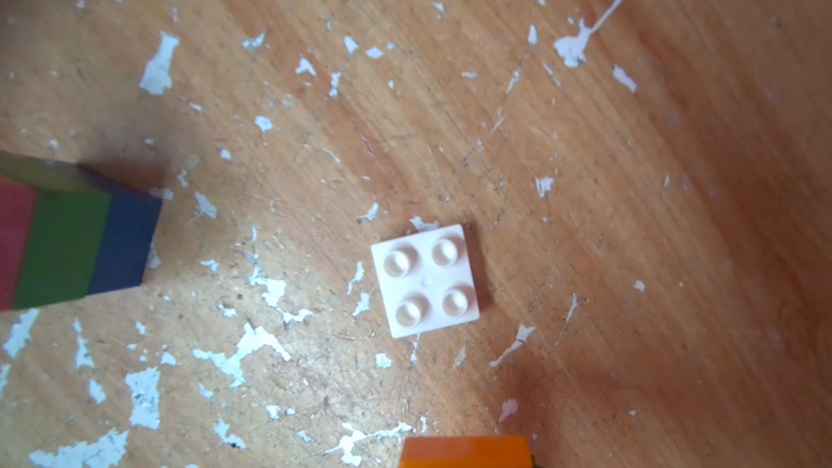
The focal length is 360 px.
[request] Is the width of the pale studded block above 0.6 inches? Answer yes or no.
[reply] yes
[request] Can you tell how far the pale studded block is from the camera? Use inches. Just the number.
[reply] 5
